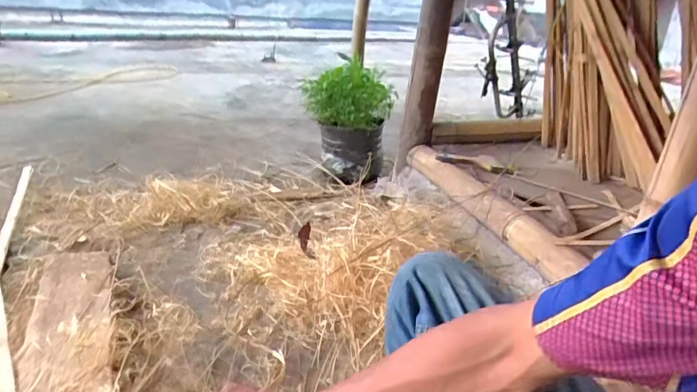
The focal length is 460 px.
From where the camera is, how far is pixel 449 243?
1.05m

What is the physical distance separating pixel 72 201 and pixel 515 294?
48.78 inches

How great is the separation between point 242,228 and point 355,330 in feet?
1.66

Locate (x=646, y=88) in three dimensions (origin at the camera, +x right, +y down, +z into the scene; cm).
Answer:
(71.7, -25.8, 111.2)

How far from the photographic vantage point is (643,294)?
0.27m

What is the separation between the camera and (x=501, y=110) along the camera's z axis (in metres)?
1.64

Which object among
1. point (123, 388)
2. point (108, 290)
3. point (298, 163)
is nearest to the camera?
point (123, 388)

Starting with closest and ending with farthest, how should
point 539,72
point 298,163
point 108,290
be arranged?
point 108,290
point 539,72
point 298,163

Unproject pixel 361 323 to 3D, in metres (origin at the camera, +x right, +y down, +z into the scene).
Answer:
(0.024, 0.247, 0.893)

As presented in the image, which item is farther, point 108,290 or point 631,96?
point 631,96

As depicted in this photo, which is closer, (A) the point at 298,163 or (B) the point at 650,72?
(B) the point at 650,72

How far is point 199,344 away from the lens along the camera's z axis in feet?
2.80

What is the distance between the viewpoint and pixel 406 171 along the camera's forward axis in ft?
4.63

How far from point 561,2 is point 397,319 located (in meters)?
1.03

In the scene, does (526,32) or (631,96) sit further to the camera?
(526,32)

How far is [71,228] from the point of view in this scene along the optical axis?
1.17m

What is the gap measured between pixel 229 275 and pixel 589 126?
1.01 meters

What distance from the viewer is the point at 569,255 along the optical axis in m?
0.91

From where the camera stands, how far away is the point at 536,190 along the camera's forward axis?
116.8 cm

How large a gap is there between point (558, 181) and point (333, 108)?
706mm

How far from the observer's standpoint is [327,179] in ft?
5.33

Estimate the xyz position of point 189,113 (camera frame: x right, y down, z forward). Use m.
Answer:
(-0.734, -0.379, 2.138)

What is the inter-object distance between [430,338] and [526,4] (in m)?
1.13
